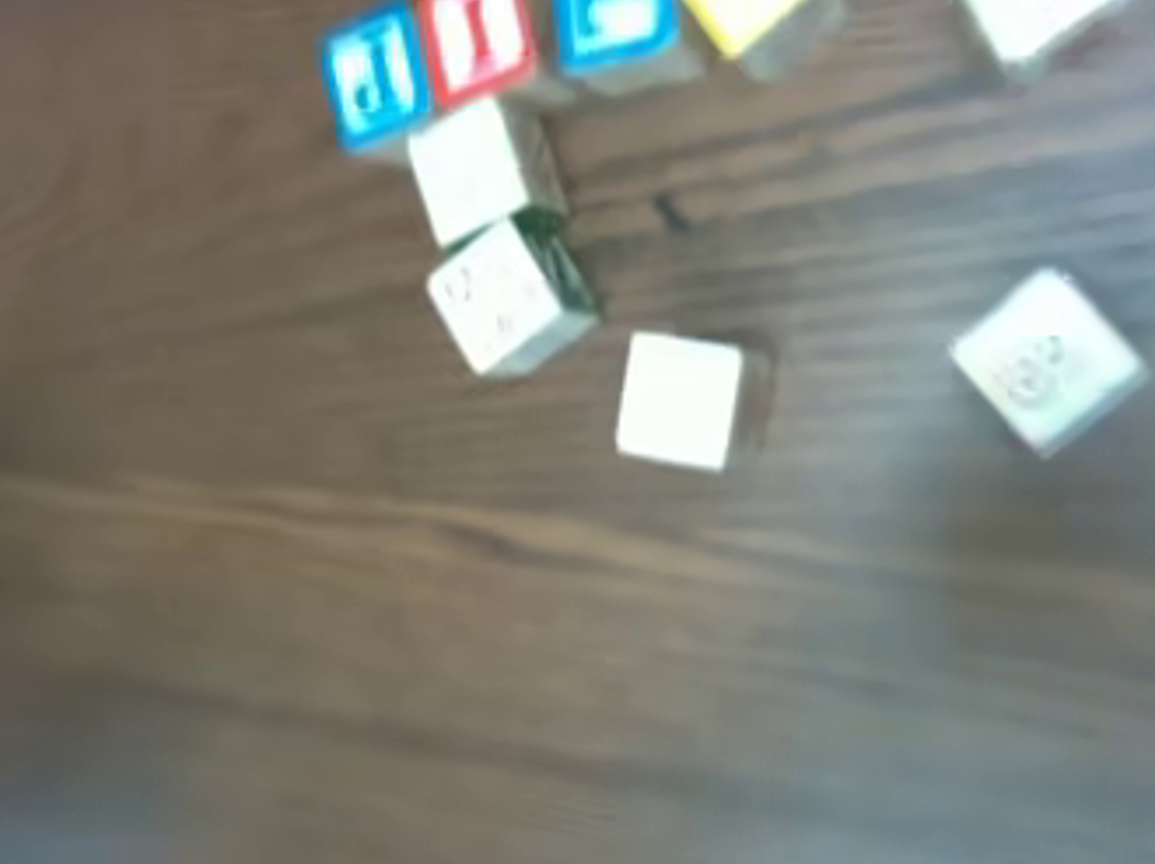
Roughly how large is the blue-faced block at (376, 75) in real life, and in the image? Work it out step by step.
Physical size: about 3.7 cm
Edge pixels: (362, 19), (397, 158)
Apparent size = sqrt((397 - 362)^2 + (158 - 19)^2) = 143 px
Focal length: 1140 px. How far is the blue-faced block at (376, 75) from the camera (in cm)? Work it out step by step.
Depth = focal length * physical size / apparent size = 1140 * 3.7 / 143 = 29.5 cm
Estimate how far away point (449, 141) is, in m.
0.304
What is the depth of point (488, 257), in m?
0.303
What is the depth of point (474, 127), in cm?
30.1
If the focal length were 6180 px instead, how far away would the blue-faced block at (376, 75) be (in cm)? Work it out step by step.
Depth = focal length * physical size / apparent size = 6180 * 3.7 / 143 = 159.9 cm
